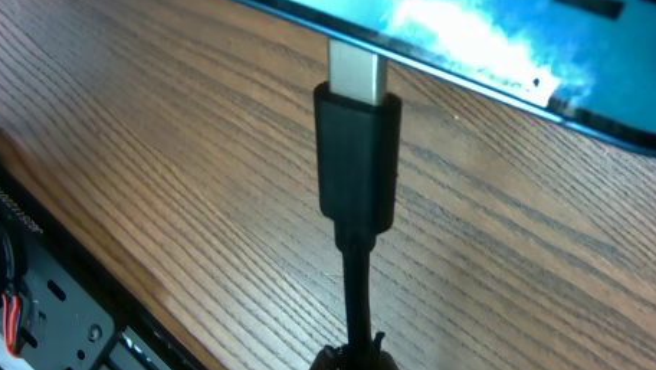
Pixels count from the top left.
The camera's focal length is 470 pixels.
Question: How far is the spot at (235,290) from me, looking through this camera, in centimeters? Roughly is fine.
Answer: 27 cm

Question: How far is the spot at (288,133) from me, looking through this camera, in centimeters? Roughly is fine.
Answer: 26 cm

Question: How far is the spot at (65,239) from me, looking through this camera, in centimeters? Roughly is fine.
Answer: 31 cm

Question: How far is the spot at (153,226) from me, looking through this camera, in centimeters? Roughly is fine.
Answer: 29 cm

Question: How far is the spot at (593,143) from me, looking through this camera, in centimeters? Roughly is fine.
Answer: 20 cm

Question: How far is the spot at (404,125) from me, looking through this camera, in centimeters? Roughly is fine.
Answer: 23 cm

